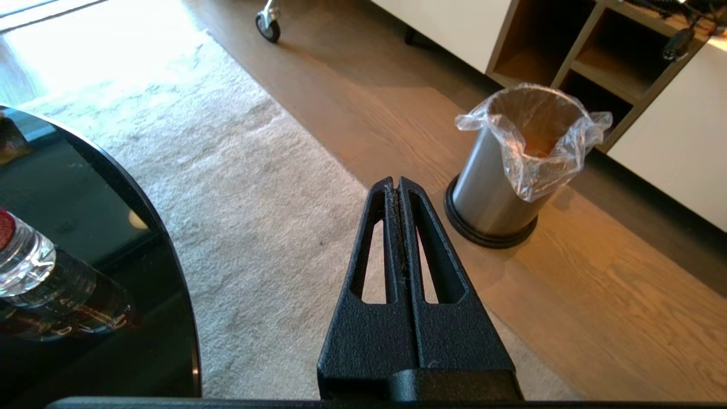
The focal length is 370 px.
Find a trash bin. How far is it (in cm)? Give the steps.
Pixel: (538, 128)
Edge pixels: (453, 225), (560, 91)
Size in pixels = sqrt((560 - 453)**2 + (225 - 91)**2) = 171 px
Real size ~ 36.7 cm
Depth = focal length * real size / size in pixels = 370 * 36.7 / 171 = 79.4 cm
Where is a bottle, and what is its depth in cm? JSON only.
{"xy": [54, 287], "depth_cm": 34.9}
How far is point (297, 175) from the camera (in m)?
0.990
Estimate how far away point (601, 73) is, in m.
0.816
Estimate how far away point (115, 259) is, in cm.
37.1
